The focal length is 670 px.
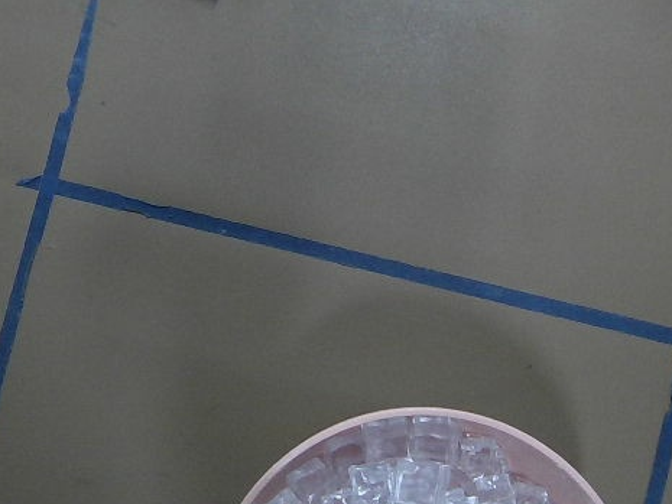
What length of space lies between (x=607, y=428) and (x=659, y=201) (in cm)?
14.1

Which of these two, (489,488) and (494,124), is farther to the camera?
(494,124)

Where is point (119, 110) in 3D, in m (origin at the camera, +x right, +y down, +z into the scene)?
(-0.135, -0.088, 0.413)

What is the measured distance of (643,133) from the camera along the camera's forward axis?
41.4 centimetres

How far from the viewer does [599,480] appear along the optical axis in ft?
1.338

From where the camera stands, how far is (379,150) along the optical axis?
16.26 inches

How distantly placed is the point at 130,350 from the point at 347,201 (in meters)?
0.162

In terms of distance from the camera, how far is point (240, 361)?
16.06 inches

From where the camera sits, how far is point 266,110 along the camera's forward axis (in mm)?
413

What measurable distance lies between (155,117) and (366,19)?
14.5cm

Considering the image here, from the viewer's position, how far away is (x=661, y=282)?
0.411 meters

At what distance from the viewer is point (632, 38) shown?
0.416 meters

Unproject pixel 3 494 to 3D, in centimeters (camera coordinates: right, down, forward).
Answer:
(-20.4, 14.9, 40.4)

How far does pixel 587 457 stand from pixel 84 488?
1.004ft

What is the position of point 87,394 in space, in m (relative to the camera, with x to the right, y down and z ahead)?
(-0.153, 0.088, 0.407)

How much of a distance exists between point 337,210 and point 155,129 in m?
0.124

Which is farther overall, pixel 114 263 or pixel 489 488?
pixel 114 263

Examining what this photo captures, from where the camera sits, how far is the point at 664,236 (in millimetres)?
412

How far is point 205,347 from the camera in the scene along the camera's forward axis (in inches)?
16.07

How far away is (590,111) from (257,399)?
0.269 m

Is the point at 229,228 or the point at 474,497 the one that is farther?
the point at 229,228
